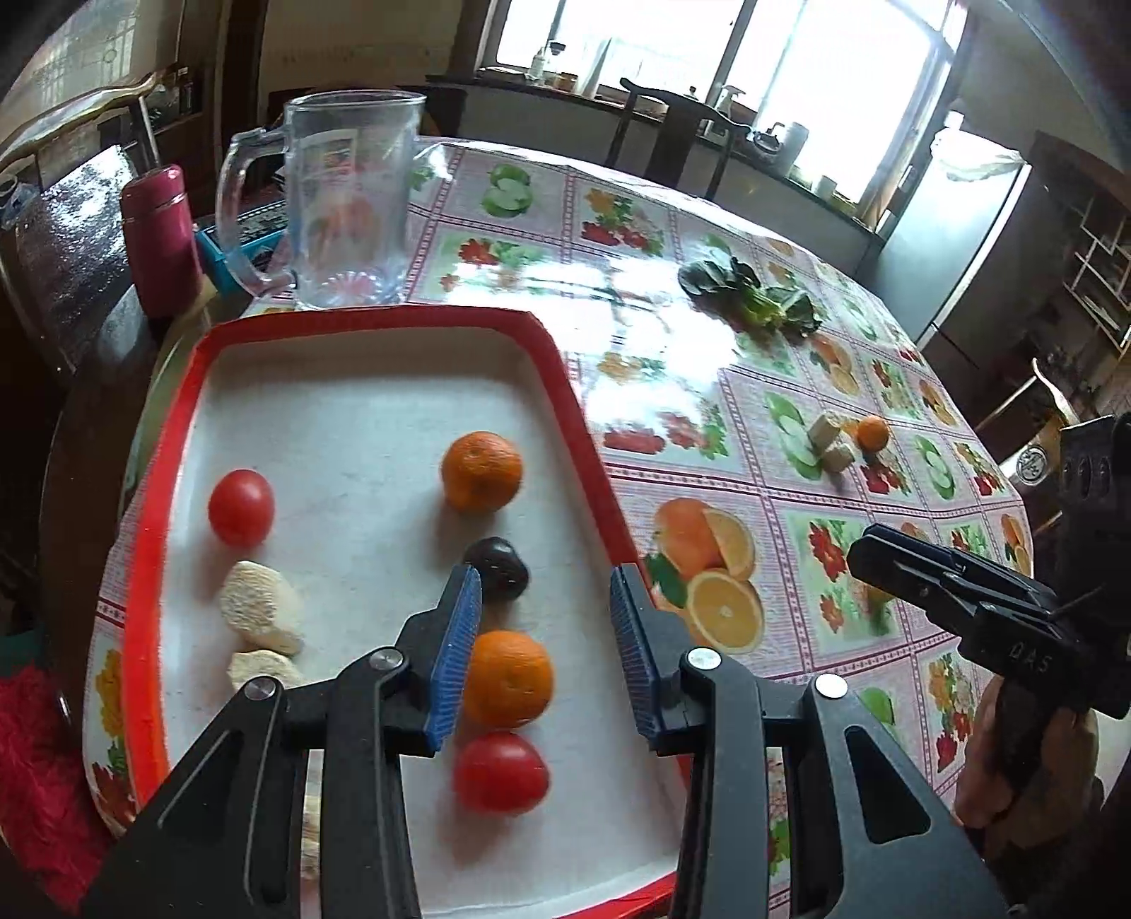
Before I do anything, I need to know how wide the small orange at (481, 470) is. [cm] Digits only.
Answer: 3.5
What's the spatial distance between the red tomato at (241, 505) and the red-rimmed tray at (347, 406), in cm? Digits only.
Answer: 8.5
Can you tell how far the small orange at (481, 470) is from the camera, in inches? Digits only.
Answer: 7.1
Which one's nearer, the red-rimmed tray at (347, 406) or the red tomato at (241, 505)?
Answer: red tomato
